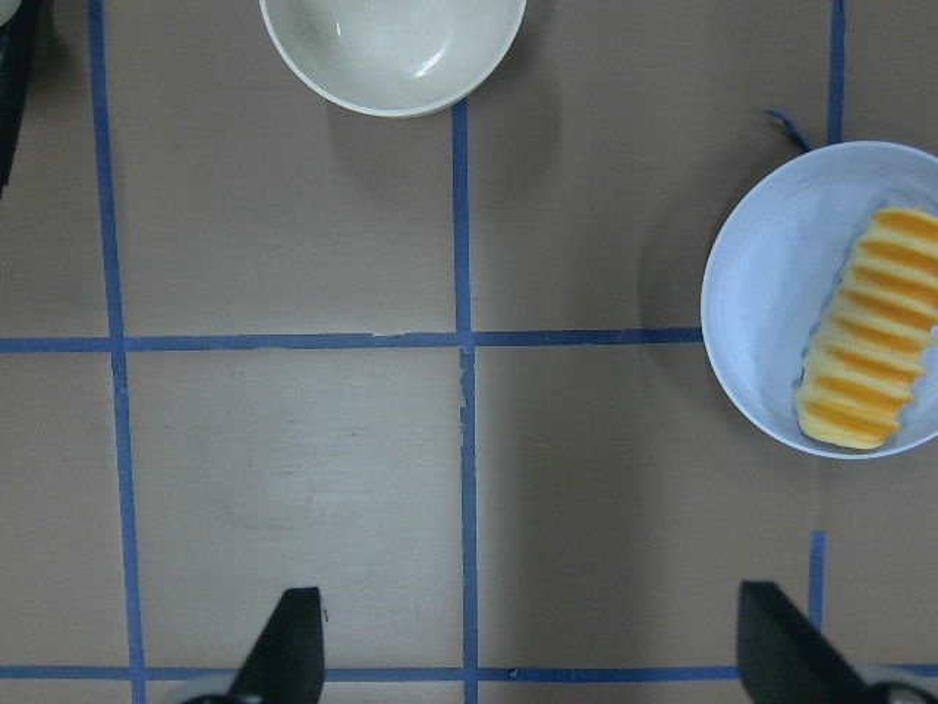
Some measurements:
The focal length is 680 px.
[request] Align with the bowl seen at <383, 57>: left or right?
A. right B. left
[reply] B
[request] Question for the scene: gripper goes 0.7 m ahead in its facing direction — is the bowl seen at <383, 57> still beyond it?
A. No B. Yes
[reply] A
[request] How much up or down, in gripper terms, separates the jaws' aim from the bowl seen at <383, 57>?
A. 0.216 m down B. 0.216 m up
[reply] B
